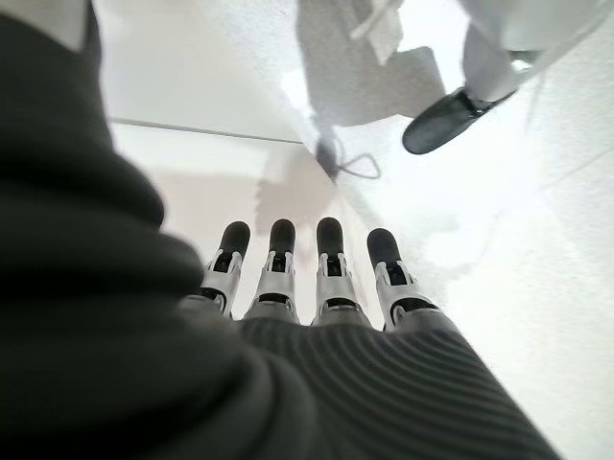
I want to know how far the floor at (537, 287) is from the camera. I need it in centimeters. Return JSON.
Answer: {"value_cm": 49.1}
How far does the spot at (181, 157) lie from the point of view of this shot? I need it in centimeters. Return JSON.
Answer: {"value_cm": 20.1}
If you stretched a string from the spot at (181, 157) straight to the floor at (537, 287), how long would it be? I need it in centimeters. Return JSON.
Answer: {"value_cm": 61.0}
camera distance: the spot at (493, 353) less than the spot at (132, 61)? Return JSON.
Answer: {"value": false}
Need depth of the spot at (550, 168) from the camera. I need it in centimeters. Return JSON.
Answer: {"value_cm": 44.5}
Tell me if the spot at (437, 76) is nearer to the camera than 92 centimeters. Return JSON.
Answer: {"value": true}
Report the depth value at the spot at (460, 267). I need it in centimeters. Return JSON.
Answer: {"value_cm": 52.5}
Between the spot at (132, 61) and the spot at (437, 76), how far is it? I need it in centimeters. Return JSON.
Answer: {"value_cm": 45.7}
